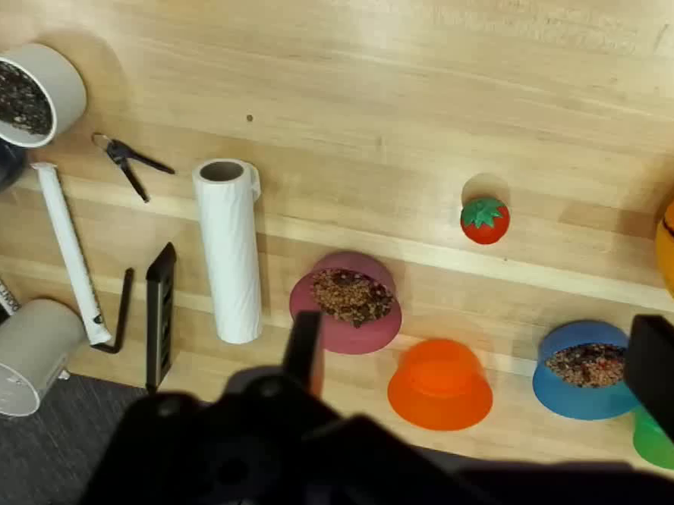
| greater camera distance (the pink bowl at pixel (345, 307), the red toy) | The pink bowl. |
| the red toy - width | 44mm. |
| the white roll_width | 53mm. |
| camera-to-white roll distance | 556mm. |
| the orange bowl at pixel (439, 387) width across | 120mm. |
